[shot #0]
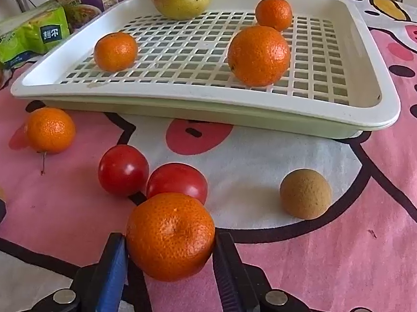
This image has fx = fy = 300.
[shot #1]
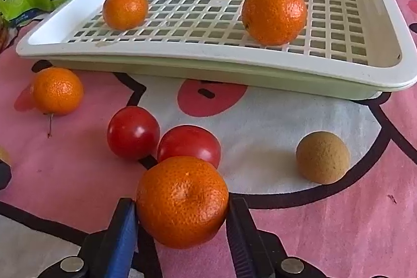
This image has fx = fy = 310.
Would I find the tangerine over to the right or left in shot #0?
left

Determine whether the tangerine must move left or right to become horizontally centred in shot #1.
right

